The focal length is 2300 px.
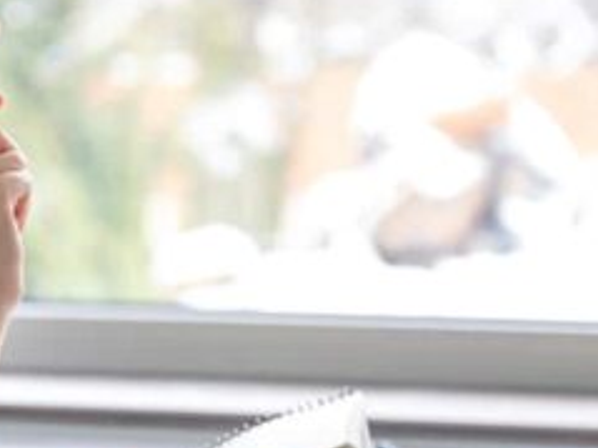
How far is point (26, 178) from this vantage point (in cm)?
130

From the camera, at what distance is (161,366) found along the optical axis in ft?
7.70

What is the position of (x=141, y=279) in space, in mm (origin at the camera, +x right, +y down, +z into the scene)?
(-162, 57, 2366)

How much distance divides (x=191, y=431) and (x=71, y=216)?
1.08ft

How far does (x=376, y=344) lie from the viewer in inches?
89.6

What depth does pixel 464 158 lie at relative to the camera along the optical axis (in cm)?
225

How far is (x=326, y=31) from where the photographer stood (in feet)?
7.50

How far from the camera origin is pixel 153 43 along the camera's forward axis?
2.33 m

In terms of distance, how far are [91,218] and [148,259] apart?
0.07m

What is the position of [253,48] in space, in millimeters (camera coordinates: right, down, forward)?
(-45, -175, 2297)

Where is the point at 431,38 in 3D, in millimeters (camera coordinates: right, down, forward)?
(130, -182, 2258)

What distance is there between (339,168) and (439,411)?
303 mm

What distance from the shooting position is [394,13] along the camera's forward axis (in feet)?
7.44

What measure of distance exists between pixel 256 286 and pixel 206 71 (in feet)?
0.73

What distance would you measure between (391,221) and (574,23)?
27 cm

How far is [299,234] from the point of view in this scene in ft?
7.57

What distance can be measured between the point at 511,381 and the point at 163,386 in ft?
1.12

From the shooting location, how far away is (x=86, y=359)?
237 centimetres
